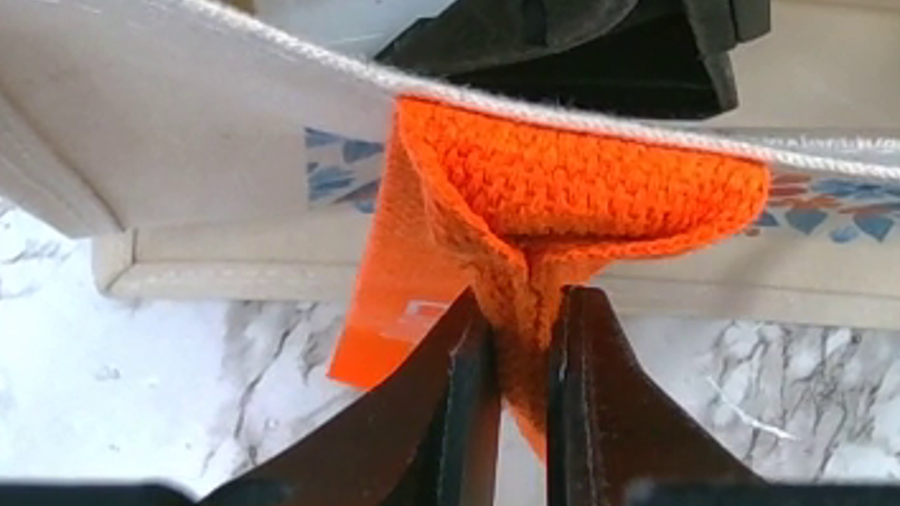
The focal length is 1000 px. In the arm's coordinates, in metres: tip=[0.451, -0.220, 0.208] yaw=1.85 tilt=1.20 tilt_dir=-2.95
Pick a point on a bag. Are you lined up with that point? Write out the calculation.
Bag: pixel (62, 47)
Spot straight below the gripper: (530, 310)
Gap right in the picture ≈ -0.060 m
Gap up in the picture ≈ 0.019 m
Picture right, in the arm's axes = (cos(yaw), sin(yaw)) = (cos(1.85), sin(1.85)) = (-0.276, 0.961)
Picture up, in the arm's axes = (-sin(yaw), cos(yaw)) = (-0.961, -0.276)
Move = gap right * picture right + gap up * picture up = -0.060 * (-0.276, 0.961) + 0.019 * (-0.961, -0.276) = (-0.002, -0.063) m
New position = tip + move = (0.451, -0.220) + (-0.002, -0.063) = (0.449, -0.283) m
Distance to move = sqrt((-0.002)^2 + (-0.063)^2) = 0.063 m
Lined up (within 0.02 m)? 0.063 >= 0.02, so no
